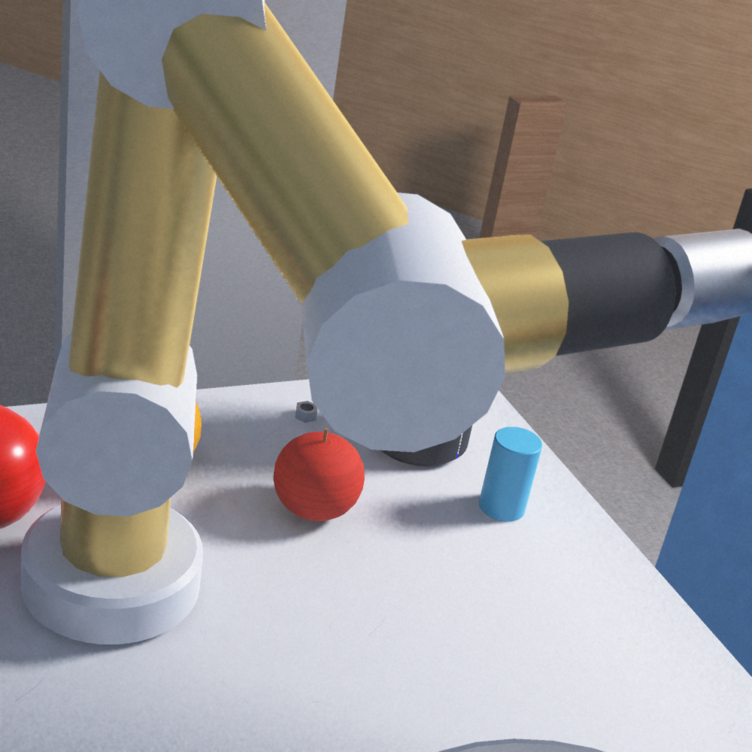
The distance from the camera to the spot at x=441, y=368 is 50 cm.
The real-world distance between the spot at x=30, y=460 and the cylinder located at x=510, y=474 is approximately 32 cm.
The distance of the nut located at x=306, y=411 from the spot at x=441, y=368 is about 45 cm.
Relative to the camera, the nut located at x=306, y=411 sits at a depth of 94 cm.
From the viewpoint of this photo, the cylinder located at x=510, y=474 is 85 cm away.
Given the spot at x=3, y=411 and the spot at x=311, y=131, the farther one from the lens is the spot at x=3, y=411.
Along the camera's viewing axis, the spot at x=177, y=559 is 73 cm out.
As the crow flies, the spot at x=311, y=131 to the spot at x=3, y=411 is 34 cm.
